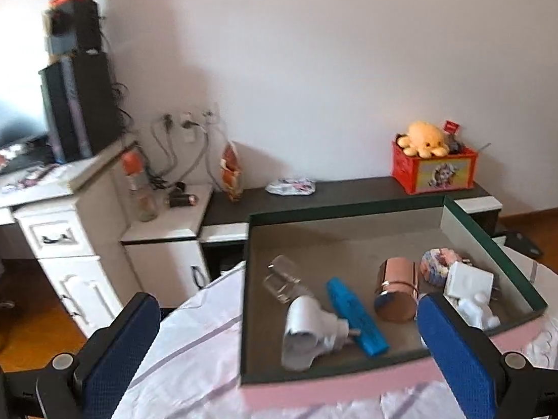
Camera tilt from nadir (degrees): 60
